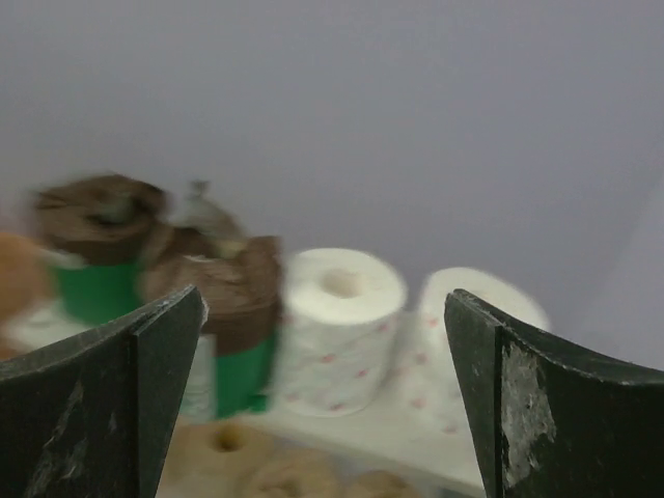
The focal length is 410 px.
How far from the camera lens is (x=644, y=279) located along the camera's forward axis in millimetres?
547

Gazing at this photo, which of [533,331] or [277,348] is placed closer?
[533,331]

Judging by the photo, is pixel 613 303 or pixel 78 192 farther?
pixel 613 303

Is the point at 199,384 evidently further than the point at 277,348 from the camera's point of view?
No

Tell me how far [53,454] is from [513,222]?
58.7 centimetres

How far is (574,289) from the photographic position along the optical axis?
2.042ft

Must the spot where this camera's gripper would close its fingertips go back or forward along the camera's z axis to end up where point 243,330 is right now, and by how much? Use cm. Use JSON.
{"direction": "forward", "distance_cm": 14.3}

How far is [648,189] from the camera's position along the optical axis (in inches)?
20.41

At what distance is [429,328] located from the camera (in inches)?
12.09

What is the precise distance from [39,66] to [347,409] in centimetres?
58.4

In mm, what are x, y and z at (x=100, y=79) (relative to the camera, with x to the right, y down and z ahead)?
(-318, -221, 536)

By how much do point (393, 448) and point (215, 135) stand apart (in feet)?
1.47

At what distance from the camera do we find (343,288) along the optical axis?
0.34m

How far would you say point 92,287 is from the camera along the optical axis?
38.4 cm

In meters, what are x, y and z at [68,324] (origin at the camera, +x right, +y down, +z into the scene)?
(-0.275, 0.079, 0.410)

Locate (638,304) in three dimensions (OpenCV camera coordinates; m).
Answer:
(0.408, 0.080, 0.550)

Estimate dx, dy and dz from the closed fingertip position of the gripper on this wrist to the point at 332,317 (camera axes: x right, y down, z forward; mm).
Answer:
(-2, 36, 153)

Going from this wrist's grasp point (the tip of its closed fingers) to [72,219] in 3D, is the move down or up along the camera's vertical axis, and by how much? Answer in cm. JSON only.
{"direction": "up", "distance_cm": 4.0}

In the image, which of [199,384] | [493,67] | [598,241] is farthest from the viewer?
[598,241]

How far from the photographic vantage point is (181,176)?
599 millimetres

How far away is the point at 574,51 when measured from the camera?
1.488 feet

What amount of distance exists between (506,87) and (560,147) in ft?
0.35

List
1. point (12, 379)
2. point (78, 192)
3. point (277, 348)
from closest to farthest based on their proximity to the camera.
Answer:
point (12, 379) < point (277, 348) < point (78, 192)

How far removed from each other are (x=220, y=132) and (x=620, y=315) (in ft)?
2.05

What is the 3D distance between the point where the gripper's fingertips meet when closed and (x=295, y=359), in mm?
196

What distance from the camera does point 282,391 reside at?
35.8cm

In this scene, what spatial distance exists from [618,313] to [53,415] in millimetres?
695
